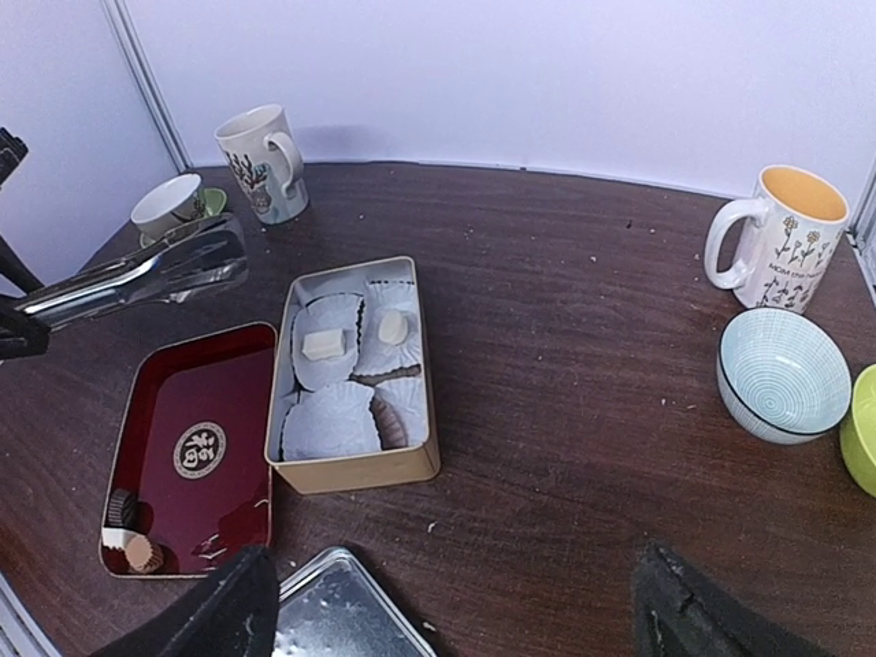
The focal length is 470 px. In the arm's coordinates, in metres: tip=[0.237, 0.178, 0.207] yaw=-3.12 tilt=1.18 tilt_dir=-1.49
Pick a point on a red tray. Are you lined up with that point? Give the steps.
Red tray: pixel (189, 457)
Spot straight below the gripper: (498, 643)
Gap right in the picture ≈ -0.253 m
Gap up in the picture ≈ 0.135 m
Picture right, in the arm's axes = (cos(yaw), sin(yaw)) = (cos(-3.12), sin(-3.12)) = (-1.000, -0.022)
Picture up, in the arm's axes = (-sin(yaw), cos(yaw)) = (0.022, -1.000)
Move = gap right × picture right + gap up × picture up = -0.253 × (-1.000, -0.022) + 0.135 × (0.022, -1.000) = (0.256, -0.129) m
Goal = tip + move = (0.237, 0.178) + (0.256, -0.129) = (0.493, 0.049) m
Length of the move = √(0.256² + (-0.129)²) = 0.287 m
Lined up (within 0.02 m)? 0.287 ≥ 0.02, so no
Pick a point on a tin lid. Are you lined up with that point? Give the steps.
Tin lid: pixel (336, 612)
Spot straight below the gripper: (498, 643)
Gap right in the picture ≈ -0.103 m
Gap up in the picture ≈ 0.019 m
Picture right, in the arm's axes = (cos(yaw), sin(yaw)) = (cos(-3.12), sin(-3.12)) = (-1.000, -0.022)
Picture up, in the arm's axes = (-sin(yaw), cos(yaw)) = (0.022, -1.000)
Move = gap right × picture right + gap up × picture up = -0.103 × (-1.000, -0.022) + 0.019 × (0.022, -1.000) = (0.103, -0.017) m
Goal = tip + move = (0.237, 0.178) + (0.103, -0.017) = (0.340, 0.161) m
Length of the move = √(0.103² + (-0.017)²) = 0.104 m
Lined up (within 0.02 m)? 0.104 ≥ 0.02, so no
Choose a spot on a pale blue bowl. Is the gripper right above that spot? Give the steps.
Pale blue bowl: pixel (783, 370)
Spot straight below the gripper: (498, 643)
Gap right in the picture ≈ 0.243 m
Gap up in the picture ≈ 0.158 m
Picture right, in the arm's axes = (cos(yaw), sin(yaw)) = (cos(-3.12), sin(-3.12)) = (-1.000, -0.022)
Picture up, in the arm's axes = (-sin(yaw), cos(yaw)) = (0.022, -1.000)
Move = gap right × picture right + gap up × picture up = 0.243 × (-1.000, -0.022) + 0.158 × (0.022, -1.000) = (-0.240, -0.163) m
Goal = tip + move = (0.237, 0.178) + (-0.240, -0.163) = (-0.003, 0.015) m
Length of the move = √((-0.240)² + (-0.163)²) = 0.290 m
Lined up (within 0.02 m)? 0.290 ≥ 0.02, so no
